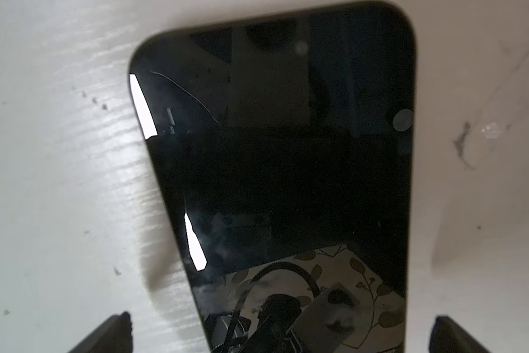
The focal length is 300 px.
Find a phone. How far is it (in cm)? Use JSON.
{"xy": [274, 103], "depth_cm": 7.9}
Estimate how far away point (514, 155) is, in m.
0.10
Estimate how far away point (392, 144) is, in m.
0.09
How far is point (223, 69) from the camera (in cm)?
7.6
